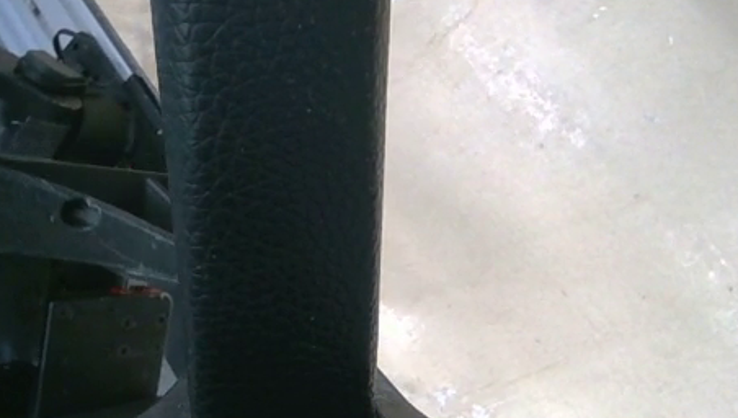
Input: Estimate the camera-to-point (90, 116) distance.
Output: Around 50.9cm
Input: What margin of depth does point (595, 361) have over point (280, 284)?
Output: Around 33.1cm
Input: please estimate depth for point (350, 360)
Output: Around 8.7cm
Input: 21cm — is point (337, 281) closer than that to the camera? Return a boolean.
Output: True
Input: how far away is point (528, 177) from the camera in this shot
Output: Around 44.0cm
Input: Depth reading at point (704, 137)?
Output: Around 40.6cm
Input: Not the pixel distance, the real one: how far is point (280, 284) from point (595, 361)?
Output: Around 36.7cm
